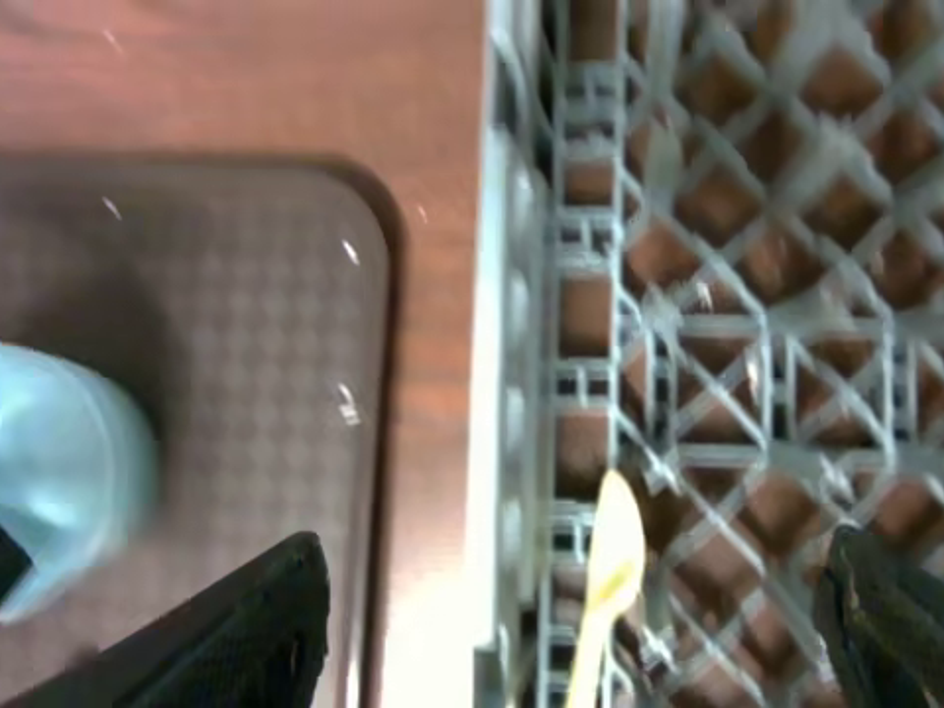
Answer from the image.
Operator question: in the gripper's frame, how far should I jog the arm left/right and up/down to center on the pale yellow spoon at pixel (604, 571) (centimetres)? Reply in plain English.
Aligning the claw with the pale yellow spoon at pixel (604, 571) in the gripper's frame takes 1.7 cm right and 12.2 cm down.

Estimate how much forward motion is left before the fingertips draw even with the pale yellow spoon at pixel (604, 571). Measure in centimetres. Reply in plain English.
For the fingertips to be even with the pale yellow spoon at pixel (604, 571), the arm must advance 13.1 cm.

